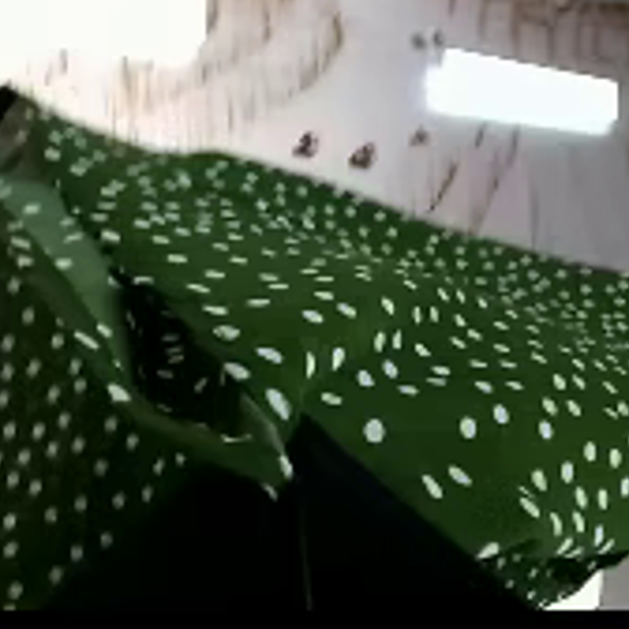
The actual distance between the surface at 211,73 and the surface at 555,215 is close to 25.7 cm.
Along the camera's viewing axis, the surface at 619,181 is 60.5 cm out.
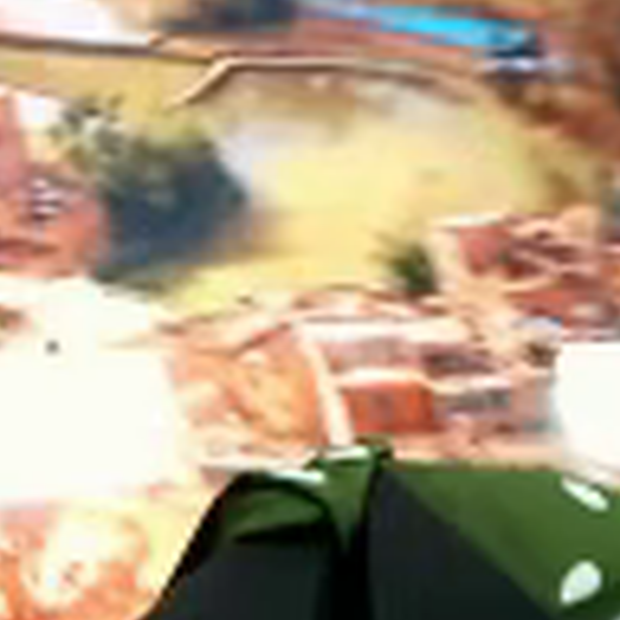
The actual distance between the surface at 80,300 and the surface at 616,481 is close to 24.3 cm.
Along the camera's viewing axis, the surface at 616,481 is 65.1 cm out.
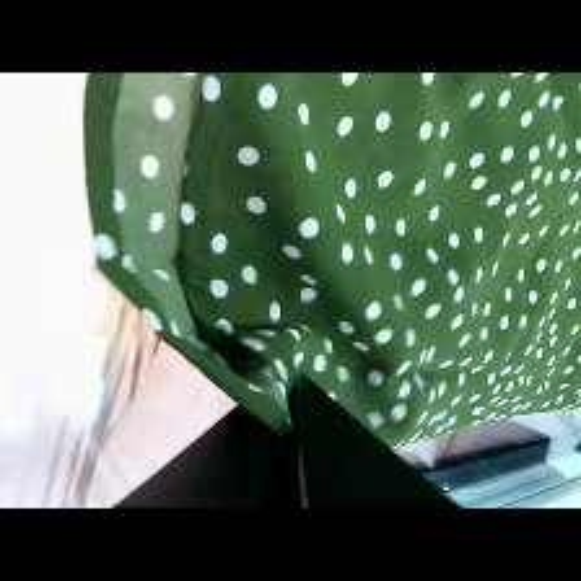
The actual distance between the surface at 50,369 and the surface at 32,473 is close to 3.5 cm.
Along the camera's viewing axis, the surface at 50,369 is 15.5 cm out.
